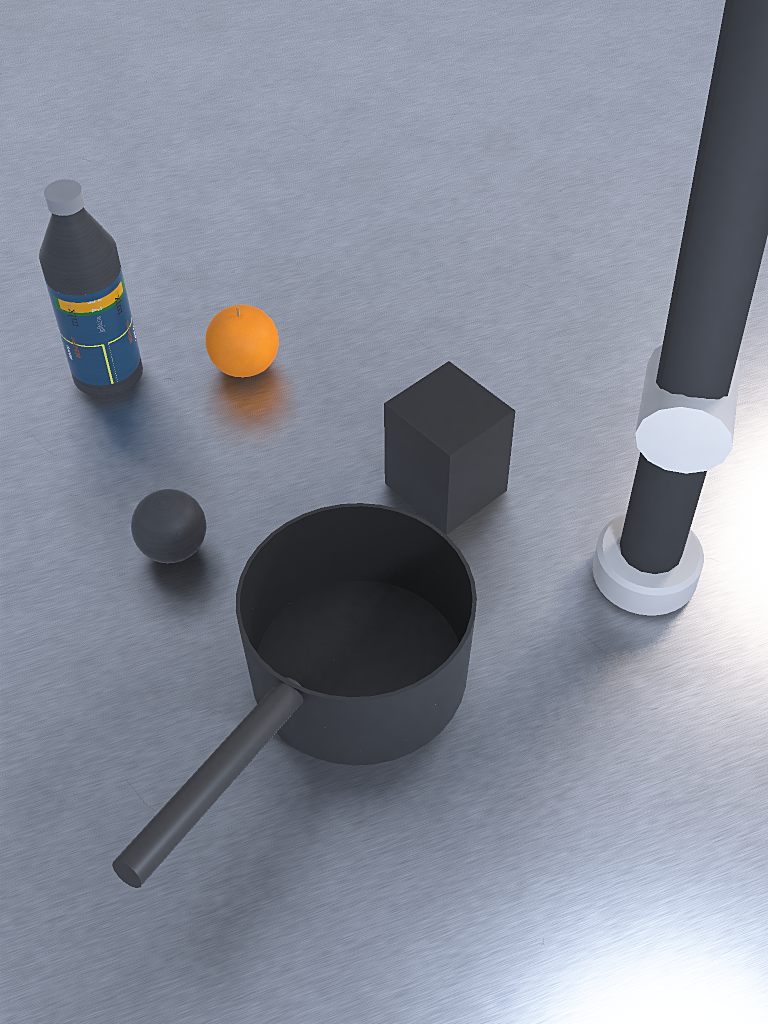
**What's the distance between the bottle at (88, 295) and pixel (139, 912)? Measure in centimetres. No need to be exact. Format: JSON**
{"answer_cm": 50}

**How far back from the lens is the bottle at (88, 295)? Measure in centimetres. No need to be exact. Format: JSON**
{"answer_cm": 105}

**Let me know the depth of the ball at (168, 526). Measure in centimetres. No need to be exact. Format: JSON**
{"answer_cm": 98}

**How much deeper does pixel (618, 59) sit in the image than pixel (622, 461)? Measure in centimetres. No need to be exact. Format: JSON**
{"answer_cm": 40}

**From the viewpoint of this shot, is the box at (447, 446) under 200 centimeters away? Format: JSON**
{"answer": true}

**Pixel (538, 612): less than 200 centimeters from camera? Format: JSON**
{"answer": true}

